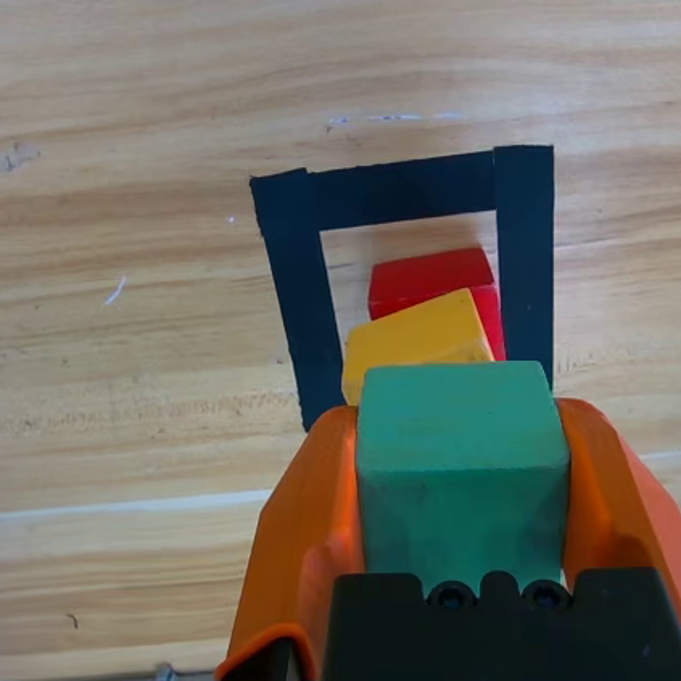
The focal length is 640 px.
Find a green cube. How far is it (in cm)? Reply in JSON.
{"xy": [462, 449], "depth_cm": 12.3}
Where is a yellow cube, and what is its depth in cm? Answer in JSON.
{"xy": [441, 329], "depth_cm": 17.0}
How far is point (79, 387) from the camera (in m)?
0.251
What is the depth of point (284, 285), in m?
0.232
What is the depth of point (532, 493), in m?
0.122
